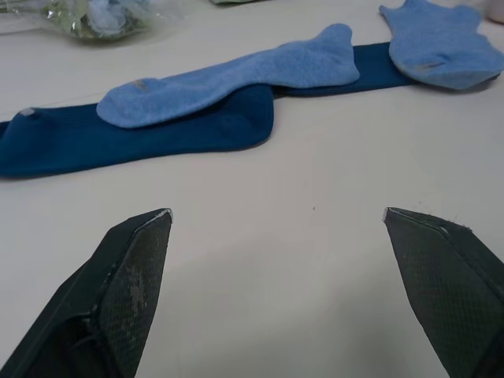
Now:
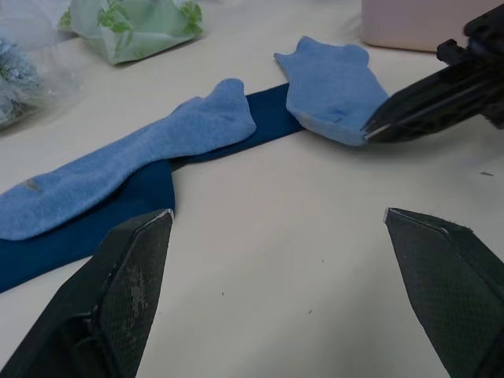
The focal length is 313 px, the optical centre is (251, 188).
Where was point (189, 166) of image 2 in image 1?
[289, 98]
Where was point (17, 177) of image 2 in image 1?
[124, 80]
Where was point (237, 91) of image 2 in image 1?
[345, 38]
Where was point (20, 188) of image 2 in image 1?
[131, 86]
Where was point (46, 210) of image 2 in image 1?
[153, 107]
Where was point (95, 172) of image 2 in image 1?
[200, 84]
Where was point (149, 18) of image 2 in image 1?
out of view
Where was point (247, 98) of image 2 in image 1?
[353, 48]
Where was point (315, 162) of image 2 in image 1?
[421, 116]
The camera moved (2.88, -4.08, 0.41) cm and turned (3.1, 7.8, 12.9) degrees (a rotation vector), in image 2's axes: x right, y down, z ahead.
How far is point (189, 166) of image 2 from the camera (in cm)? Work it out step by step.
Same point in image 1: (289, 98)
Lens distortion: small
Corrected for the turn = (289, 98) rotated by (-3.1, -7.8, -12.9) degrees = (228, 115)
Shift in y = 115 − 166 = -51 px
Pixels from centre = 115 − 188 = -73 px
Depth = (focal length × move down − pixels from centre × move ahead) ÷ shift = (313 × (-4.08) − (-73) × 0.41) ÷ (-51) = (-1277.04 − (-29.93)) ÷ (-51) = -1247.11 ÷ (-51) = 24.5 cm
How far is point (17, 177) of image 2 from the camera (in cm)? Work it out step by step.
Same point in image 1: (124, 80)
Lens distortion: small
Corrected for the turn = (124, 80) rotated by (-3.1, -7.8, -12.9) degrees = (53, 129)
Shift in y = 129 − 177 = -48 px
Pixels from centre = 129 − 188 = -59 px
Depth = (focal length × move down − pixels from centre × move ahead) ÷ shift = (313 × (-4.08) − (-59) × 0.41) ÷ (-48) = (-1277.04 − (-24.19)) ÷ (-48) = -1252.85 ÷ (-48) = 26.1 cm
